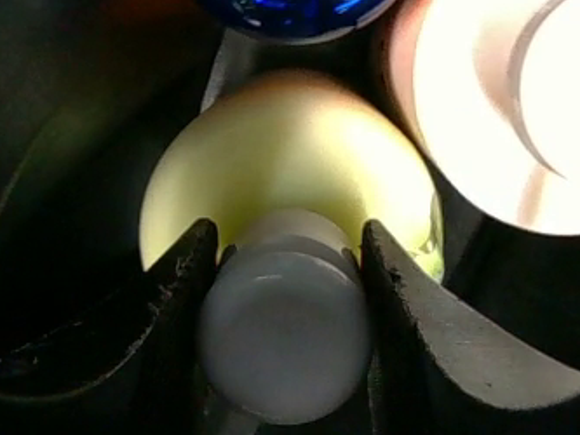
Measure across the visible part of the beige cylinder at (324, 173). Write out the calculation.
True size ≈ 6.6 cm
Endpoints: (158, 166), (431, 178)
Size in pixels = √((431 − 158)² + (178 − 166)²) = 273 px
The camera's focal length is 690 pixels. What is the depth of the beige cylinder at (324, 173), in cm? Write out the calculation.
Distance = focal length × true size / size in pixels = 690 × 6.6 / 273 = 16.7 cm
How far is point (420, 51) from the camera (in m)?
0.14
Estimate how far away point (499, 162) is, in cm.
14.3
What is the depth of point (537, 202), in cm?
14.5
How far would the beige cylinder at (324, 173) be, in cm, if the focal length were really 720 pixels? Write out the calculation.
Distance = focal length × true size / size in pixels = 720 × 6.6 / 273 = 17.4 cm
